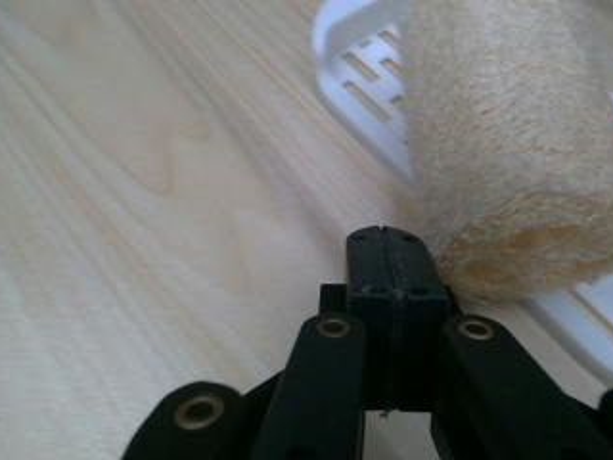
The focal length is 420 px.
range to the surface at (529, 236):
0.087 metres
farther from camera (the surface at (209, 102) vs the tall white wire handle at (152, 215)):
No tall white wire handle in view
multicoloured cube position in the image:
Not found
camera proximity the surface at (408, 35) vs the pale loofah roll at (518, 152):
The pale loofah roll at (518, 152)
